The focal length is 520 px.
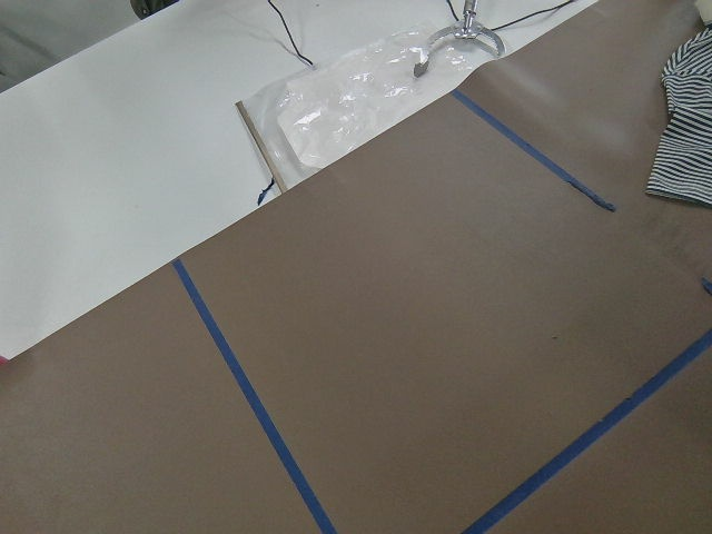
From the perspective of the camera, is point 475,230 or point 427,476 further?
point 475,230

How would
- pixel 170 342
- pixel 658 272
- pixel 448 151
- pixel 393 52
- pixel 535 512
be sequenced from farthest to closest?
1. pixel 393 52
2. pixel 448 151
3. pixel 170 342
4. pixel 658 272
5. pixel 535 512

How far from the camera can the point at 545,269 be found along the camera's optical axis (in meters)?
0.513

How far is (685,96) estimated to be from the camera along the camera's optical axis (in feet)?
1.944

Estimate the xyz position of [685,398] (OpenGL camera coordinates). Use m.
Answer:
(0.276, -0.108, -0.432)

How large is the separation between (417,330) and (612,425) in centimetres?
18.3

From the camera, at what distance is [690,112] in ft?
1.900

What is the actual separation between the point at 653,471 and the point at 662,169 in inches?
12.44

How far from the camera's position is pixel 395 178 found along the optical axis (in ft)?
1.975

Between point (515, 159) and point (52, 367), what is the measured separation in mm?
551

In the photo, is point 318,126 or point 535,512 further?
point 318,126

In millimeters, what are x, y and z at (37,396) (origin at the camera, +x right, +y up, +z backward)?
(-326, -129, -526)

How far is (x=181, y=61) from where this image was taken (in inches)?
37.60

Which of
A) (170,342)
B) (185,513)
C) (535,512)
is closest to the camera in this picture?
(535,512)

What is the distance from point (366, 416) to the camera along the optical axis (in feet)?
1.529

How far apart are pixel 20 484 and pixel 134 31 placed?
88.2cm

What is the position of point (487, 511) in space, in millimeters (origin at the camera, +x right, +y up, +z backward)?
(105, -192, -412)

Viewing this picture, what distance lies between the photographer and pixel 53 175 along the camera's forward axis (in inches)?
33.36

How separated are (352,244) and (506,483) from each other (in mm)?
278

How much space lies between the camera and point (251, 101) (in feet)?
2.820

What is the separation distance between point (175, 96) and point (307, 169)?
32.8 cm

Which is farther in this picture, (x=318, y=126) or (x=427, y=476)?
(x=318, y=126)

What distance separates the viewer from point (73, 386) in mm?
526
